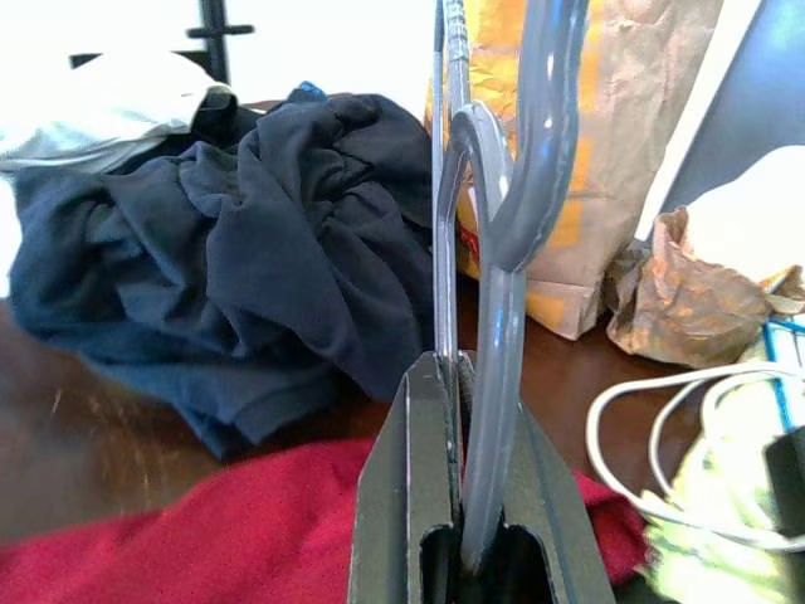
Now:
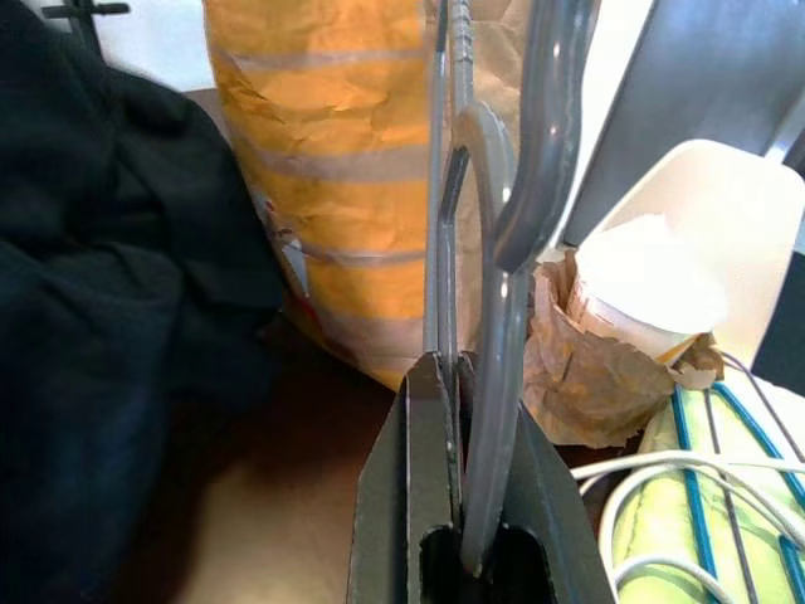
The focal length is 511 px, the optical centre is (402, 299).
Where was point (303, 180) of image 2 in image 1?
hidden
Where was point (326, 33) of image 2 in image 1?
hidden
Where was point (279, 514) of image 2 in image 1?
hidden
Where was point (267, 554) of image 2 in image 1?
hidden
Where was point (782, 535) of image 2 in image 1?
out of view
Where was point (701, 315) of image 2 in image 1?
[793, 253]
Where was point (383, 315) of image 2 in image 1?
hidden
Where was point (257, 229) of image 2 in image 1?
hidden
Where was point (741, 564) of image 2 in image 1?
out of view
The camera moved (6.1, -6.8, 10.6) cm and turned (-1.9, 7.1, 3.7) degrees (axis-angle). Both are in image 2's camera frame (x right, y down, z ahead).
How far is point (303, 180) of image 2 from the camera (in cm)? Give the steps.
Match in image 1: hidden, so can't triangulate
Estimated depth: about 23.5 cm
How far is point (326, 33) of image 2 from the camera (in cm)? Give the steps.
Match in image 1: hidden, so can't triangulate
Estimated depth: about 19.2 cm
